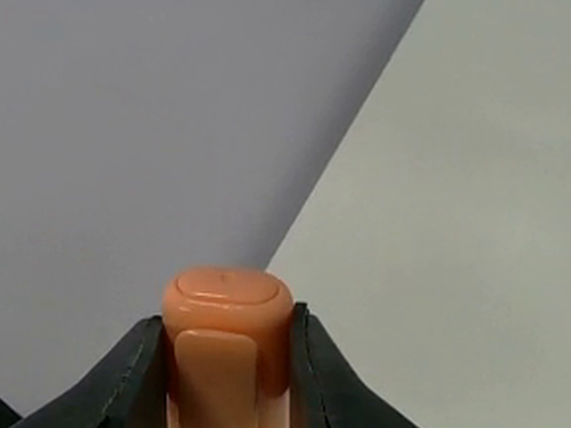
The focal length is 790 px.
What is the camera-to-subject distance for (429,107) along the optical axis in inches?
21.74

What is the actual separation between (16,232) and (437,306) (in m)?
0.298

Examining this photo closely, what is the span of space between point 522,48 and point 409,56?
4.36 inches

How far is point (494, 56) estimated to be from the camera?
52.3 cm

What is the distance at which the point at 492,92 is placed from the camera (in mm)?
509

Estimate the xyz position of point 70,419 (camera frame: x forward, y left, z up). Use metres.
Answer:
(0.095, 0.027, -0.025)

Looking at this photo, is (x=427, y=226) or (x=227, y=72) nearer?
(x=427, y=226)

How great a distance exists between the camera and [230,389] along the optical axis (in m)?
0.137

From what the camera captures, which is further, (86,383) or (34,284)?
(34,284)

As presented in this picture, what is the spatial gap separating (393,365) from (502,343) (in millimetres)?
77

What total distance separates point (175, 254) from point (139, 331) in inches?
18.91

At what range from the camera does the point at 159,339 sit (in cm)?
13.2

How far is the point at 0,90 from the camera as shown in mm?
522

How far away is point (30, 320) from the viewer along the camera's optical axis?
1.889 feet

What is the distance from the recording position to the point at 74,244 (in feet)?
1.887

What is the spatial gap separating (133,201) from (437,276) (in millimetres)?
238

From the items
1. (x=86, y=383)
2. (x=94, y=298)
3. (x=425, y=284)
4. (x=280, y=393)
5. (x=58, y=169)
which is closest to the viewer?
(x=86, y=383)

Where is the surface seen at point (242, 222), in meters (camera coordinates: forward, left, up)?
(0.632, 0.035, -0.008)

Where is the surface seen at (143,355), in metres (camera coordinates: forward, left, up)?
(0.121, 0.022, -0.022)

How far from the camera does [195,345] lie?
0.439 ft

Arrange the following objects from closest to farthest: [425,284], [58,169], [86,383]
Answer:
[86,383] < [425,284] < [58,169]

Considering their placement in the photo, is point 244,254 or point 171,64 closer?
point 171,64
